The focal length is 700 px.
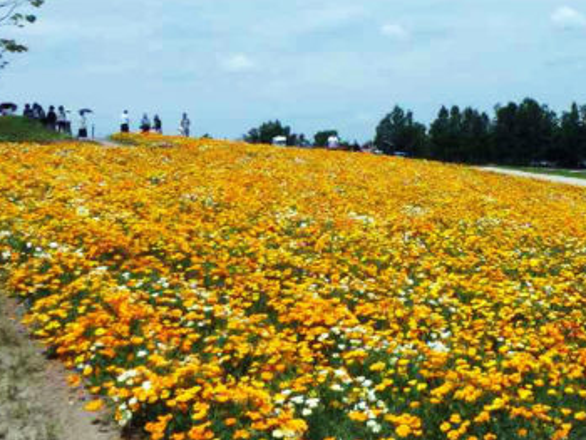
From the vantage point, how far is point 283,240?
1230 cm

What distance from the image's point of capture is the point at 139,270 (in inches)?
406

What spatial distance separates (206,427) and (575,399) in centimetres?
353

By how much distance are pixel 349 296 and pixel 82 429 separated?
12.1 feet

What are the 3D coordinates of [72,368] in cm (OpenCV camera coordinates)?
(-225, 154, 818)

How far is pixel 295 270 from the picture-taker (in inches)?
424

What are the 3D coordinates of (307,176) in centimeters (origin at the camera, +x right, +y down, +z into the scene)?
(51, -134, 2134)

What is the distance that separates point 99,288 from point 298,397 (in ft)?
12.3

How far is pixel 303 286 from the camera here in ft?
31.6

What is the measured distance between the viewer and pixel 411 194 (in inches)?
724

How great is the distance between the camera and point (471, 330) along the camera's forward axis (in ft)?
27.3

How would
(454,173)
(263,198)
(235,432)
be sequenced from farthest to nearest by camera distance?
(454,173) → (263,198) → (235,432)

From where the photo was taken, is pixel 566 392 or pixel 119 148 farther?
pixel 119 148

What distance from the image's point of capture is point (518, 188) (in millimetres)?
23384

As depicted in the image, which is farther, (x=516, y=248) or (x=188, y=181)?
(x=188, y=181)

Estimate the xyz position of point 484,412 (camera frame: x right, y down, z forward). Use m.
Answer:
(1.70, 1.70, 6.11)

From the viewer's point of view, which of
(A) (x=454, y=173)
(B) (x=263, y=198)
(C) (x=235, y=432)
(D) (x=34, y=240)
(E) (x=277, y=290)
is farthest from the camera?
(A) (x=454, y=173)

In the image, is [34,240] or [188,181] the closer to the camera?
[34,240]

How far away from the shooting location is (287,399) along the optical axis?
6.99 m

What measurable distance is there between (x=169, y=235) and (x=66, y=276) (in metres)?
1.97

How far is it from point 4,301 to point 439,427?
6.04 meters

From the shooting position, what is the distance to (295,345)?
25.2 ft

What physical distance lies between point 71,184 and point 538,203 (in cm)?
1185
